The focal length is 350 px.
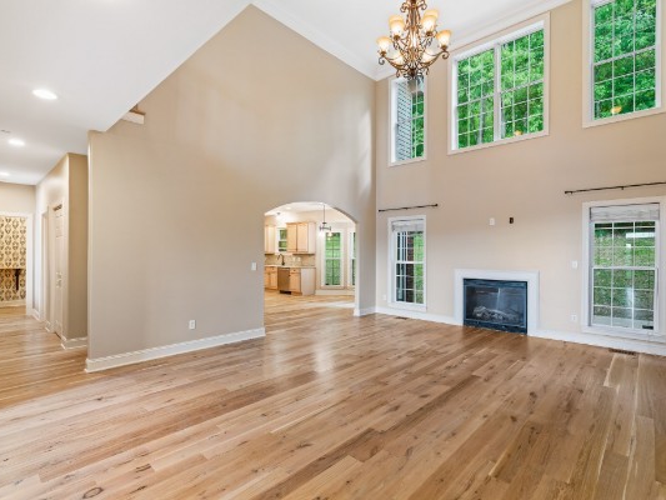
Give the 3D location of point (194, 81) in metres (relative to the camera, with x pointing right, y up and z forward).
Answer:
(-1.90, 2.31, 4.79)

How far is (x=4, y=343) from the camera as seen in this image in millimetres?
5208

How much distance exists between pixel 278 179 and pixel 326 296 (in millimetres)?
5895

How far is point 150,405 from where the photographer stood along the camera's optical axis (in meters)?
3.10

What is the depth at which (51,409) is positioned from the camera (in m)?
3.06

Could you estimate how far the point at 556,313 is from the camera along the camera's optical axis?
540 centimetres

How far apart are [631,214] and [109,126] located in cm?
680

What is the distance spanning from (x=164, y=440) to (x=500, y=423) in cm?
255

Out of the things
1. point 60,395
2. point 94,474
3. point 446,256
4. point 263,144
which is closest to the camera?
point 94,474

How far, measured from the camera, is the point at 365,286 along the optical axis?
24.8ft

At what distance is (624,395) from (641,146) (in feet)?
11.5

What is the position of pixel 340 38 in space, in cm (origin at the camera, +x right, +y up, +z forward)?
(15, 411, 670)

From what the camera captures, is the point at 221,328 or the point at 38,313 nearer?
the point at 221,328

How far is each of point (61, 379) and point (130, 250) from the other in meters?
1.53

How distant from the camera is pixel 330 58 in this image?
6814mm

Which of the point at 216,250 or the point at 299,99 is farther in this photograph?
the point at 299,99

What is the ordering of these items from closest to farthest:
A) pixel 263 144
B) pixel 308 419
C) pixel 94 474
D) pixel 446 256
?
pixel 94 474
pixel 308 419
pixel 263 144
pixel 446 256

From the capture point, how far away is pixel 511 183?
5.85 metres

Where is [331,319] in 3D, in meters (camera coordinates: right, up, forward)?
(-0.02, -1.42, 7.09)

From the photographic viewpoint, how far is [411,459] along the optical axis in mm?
2248

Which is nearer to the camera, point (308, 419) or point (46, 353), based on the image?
point (308, 419)

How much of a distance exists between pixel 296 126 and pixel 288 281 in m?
6.56

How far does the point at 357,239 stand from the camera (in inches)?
295
